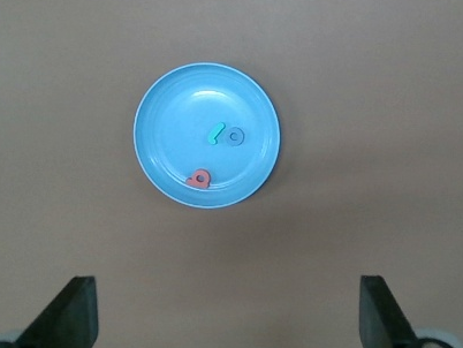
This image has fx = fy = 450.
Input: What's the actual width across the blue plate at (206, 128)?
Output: 19.6 centimetres
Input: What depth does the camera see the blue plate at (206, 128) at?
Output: 61.4 centimetres
